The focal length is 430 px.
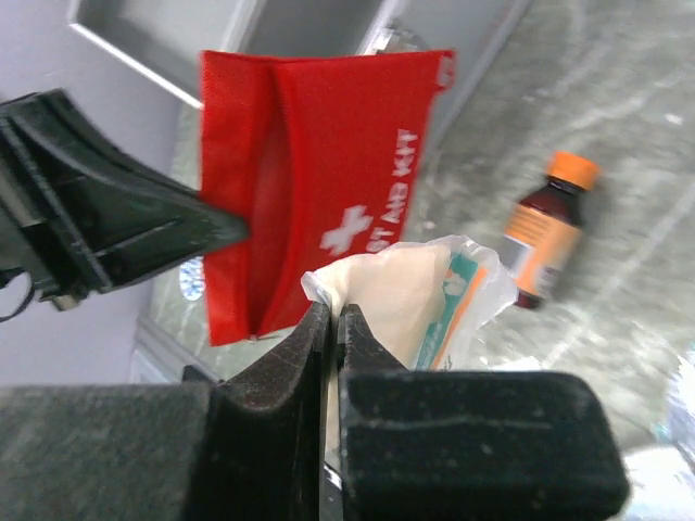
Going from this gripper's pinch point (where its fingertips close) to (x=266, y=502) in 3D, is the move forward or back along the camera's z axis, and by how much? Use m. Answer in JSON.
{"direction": "back", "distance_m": 0.095}

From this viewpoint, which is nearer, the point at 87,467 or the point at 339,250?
the point at 87,467

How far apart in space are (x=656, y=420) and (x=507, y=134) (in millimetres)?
213

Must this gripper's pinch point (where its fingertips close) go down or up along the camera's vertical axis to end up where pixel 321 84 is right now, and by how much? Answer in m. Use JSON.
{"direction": "up", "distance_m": 0.097}

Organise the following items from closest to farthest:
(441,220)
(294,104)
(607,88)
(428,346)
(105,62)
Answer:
(428,346), (294,104), (607,88), (441,220), (105,62)

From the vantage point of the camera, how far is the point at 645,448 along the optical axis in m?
0.25

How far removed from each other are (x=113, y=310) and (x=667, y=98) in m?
0.77

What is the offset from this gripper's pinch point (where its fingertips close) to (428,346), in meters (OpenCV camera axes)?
(0.031, 0.017, 0.014)

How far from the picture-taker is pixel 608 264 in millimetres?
272

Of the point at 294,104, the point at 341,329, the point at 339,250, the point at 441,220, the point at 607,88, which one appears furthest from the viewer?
the point at 441,220

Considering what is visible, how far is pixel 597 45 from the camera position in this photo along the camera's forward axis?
28.3 centimetres

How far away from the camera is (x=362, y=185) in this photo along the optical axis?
0.23 metres

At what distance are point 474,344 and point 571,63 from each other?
21.3 cm

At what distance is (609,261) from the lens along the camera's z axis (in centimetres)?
27.2

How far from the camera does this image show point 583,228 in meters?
0.28

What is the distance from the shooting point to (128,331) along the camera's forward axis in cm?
73.5

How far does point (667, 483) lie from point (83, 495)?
298 mm

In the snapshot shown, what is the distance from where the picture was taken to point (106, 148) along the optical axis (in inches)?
8.84

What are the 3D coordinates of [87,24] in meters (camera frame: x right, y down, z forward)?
(-0.257, -0.223, 0.404)

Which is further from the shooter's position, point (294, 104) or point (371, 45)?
point (371, 45)

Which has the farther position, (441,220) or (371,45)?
(441,220)

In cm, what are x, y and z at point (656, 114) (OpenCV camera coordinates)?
(18.4, -8.8, 25.9)

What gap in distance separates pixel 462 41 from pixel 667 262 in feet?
0.65

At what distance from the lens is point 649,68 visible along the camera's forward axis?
263 millimetres

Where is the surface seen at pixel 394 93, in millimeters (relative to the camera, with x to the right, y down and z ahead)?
(20, -86, 223)

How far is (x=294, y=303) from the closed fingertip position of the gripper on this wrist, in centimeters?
11.3

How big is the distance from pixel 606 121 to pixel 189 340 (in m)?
0.58
